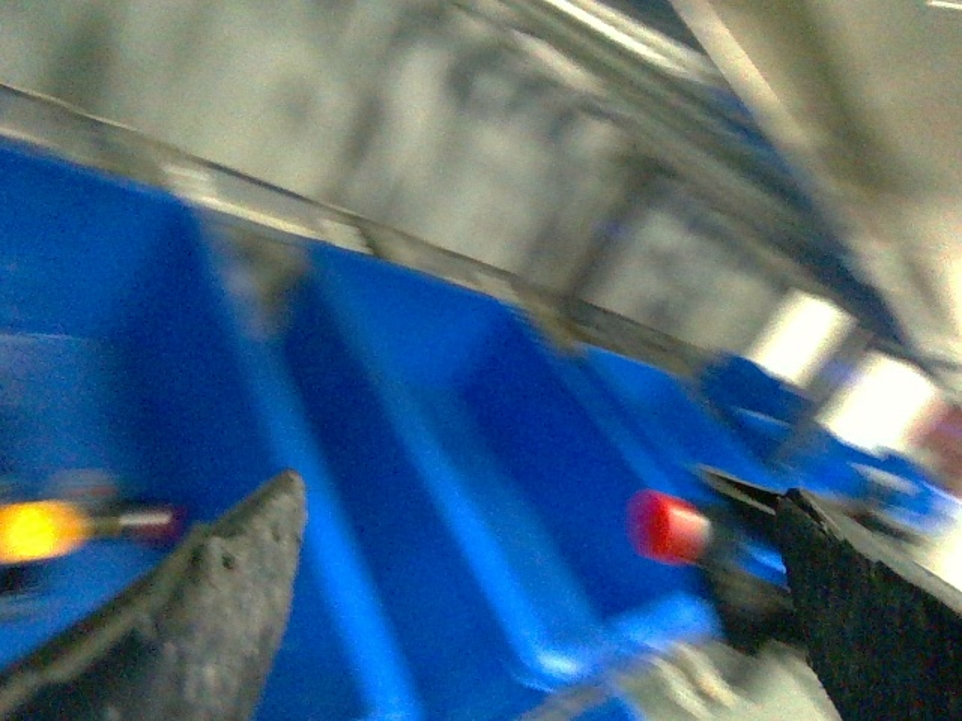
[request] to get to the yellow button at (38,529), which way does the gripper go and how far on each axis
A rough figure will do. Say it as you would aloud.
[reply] Left by twenty-seven centimetres; down by nineteen centimetres; forward by eighteen centimetres
